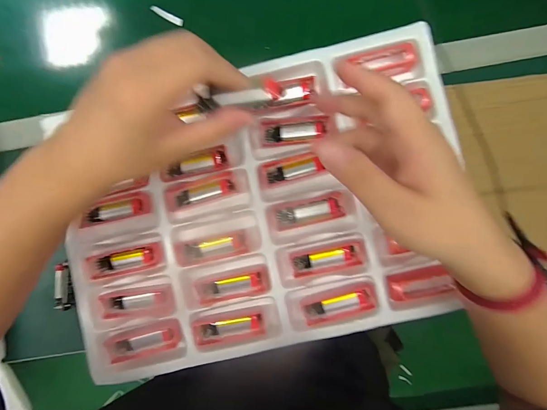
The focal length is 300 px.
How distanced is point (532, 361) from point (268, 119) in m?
0.354

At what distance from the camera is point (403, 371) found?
1.155 metres

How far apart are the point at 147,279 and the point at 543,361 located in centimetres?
40.5

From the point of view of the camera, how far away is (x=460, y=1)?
0.624 meters

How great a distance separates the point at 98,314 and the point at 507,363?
0.433 m

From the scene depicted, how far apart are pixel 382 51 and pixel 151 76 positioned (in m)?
0.277

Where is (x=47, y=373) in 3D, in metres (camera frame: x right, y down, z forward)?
(-0.357, 0.266, 0.477)

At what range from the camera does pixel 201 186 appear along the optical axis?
13.68 inches

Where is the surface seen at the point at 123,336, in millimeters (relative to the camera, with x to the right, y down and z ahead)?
(-171, 150, 345)

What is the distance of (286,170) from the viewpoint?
345mm

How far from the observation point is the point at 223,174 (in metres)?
0.348

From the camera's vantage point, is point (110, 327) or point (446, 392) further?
point (446, 392)

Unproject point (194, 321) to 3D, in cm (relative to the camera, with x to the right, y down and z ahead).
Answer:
(-8.9, 13.2, 34.1)

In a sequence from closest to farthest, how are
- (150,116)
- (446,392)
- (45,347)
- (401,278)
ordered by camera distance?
(150,116) < (401,278) < (45,347) < (446,392)

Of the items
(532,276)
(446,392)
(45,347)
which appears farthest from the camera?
(446,392)

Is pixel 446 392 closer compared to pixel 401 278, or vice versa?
pixel 401 278

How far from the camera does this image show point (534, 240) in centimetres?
46.2

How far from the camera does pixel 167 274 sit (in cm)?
34.5

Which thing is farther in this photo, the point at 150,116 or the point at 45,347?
the point at 45,347

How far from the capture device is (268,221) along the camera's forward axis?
34.5 cm

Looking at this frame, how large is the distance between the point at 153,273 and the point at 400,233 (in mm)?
274

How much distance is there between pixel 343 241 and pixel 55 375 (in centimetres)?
51.0

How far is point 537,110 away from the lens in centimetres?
43.6
